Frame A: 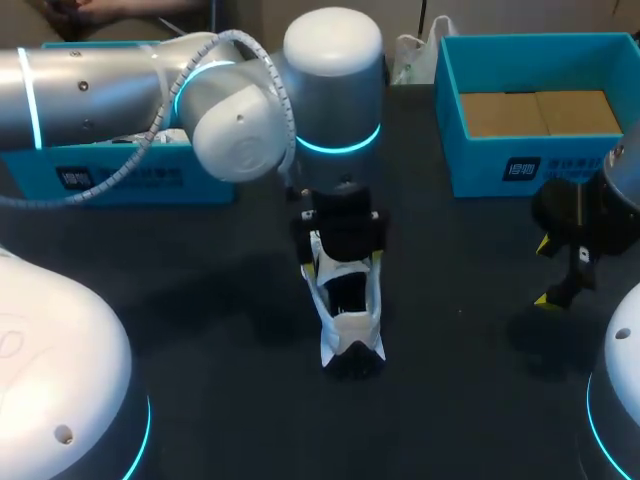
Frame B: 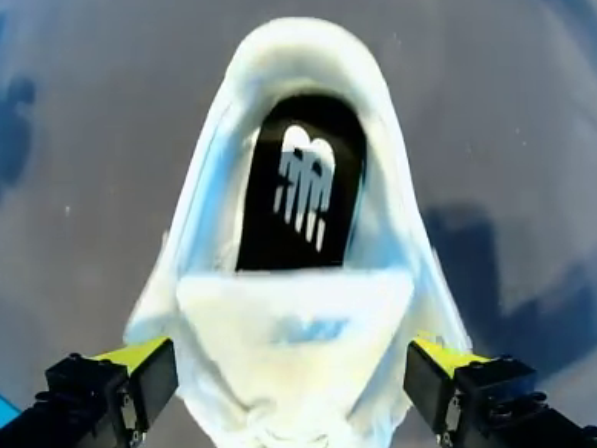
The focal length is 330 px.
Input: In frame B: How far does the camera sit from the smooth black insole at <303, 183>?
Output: 6.5 inches
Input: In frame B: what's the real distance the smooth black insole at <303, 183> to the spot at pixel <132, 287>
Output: 5.7 inches
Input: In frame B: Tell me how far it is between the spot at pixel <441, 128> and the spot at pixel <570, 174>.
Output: 5.2 inches
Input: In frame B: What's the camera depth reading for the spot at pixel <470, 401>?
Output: 2.4 inches
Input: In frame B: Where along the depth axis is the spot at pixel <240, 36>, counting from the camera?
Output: 8.1 inches
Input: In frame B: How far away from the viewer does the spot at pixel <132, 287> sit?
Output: 8.2 inches
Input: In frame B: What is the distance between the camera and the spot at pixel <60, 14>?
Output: 8.2 inches
